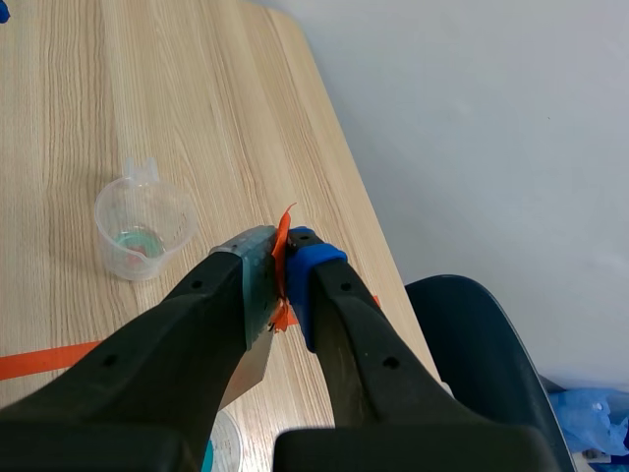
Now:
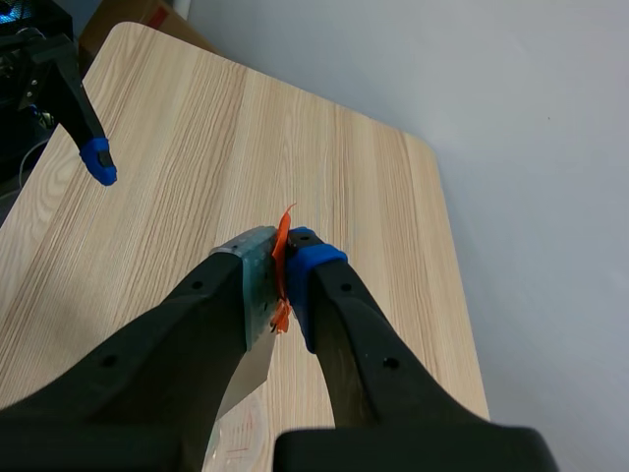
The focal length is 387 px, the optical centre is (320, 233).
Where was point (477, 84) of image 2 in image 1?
out of view
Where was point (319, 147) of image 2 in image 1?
[191, 26]
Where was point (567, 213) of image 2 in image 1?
[416, 58]
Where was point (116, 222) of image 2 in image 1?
[12, 104]
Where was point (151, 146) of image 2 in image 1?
[20, 33]
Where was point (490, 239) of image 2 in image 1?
[364, 97]
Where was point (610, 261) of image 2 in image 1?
[454, 92]
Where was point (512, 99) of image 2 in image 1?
out of view
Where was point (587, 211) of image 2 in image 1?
[430, 52]
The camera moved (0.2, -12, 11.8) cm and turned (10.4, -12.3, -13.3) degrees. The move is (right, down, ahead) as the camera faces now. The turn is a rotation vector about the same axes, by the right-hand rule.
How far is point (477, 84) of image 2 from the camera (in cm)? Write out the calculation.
Match in image 1: out of view, so can't triangulate
Estimated depth ≈ 67.2 cm
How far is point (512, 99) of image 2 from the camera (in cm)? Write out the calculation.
Match in image 1: out of view, so can't triangulate
Estimated depth ≈ 65.5 cm
